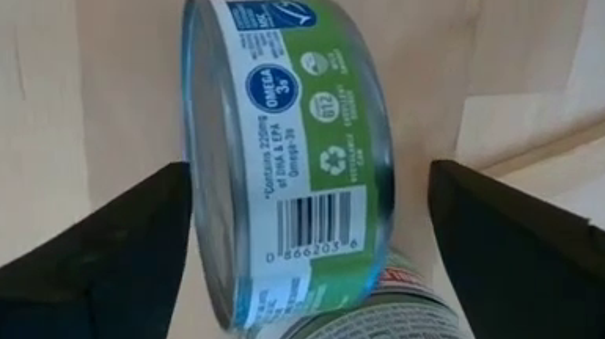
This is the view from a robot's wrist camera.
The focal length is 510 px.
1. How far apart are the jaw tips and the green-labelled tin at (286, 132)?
From the end effector fingertips to the green-labelled tin at (286, 132) it is 2.3 centimetres.
